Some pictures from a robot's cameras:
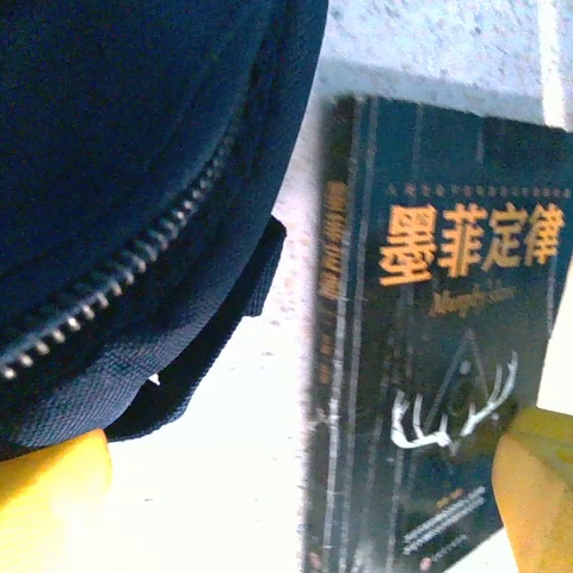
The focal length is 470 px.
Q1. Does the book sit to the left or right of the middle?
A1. right

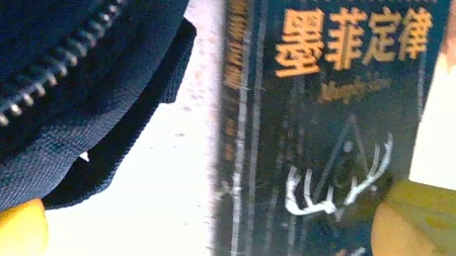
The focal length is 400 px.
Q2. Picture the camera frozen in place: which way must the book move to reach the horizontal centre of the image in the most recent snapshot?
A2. left

